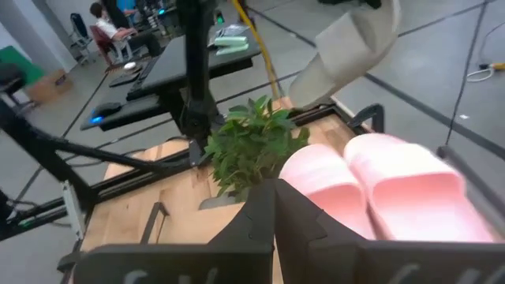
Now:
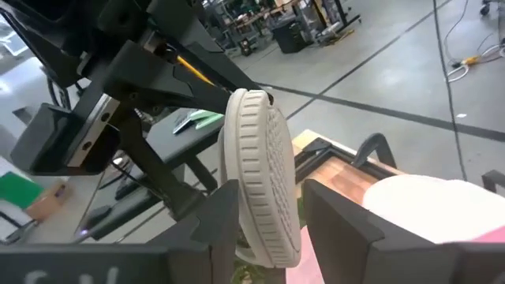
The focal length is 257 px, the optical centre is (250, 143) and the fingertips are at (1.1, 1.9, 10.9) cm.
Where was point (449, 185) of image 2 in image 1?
[407, 147]
